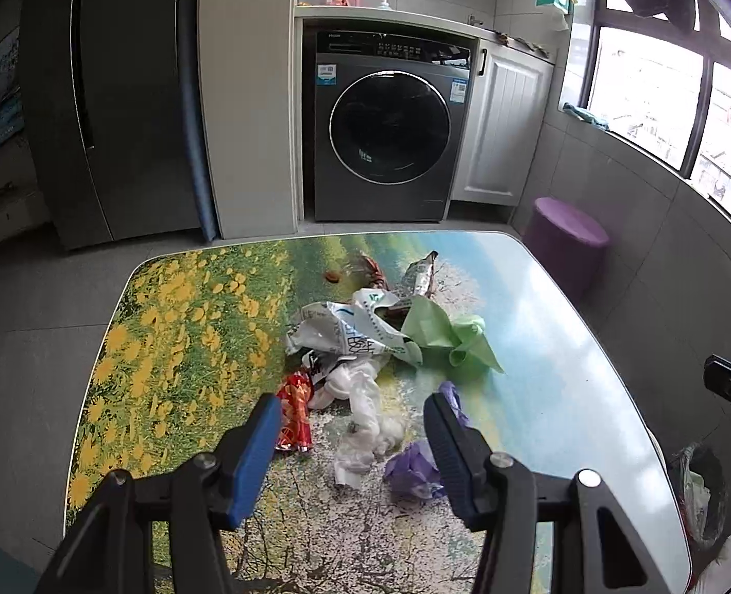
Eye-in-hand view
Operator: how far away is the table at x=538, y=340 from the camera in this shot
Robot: 31.3 cm
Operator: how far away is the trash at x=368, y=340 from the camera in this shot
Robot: 24.7 cm
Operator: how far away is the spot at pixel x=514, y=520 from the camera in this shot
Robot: 5.0 cm
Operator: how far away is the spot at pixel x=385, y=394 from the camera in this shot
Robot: 25.7 cm
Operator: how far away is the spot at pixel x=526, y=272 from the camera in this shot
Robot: 40.7 cm
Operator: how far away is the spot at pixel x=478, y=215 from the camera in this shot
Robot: 156.6 cm
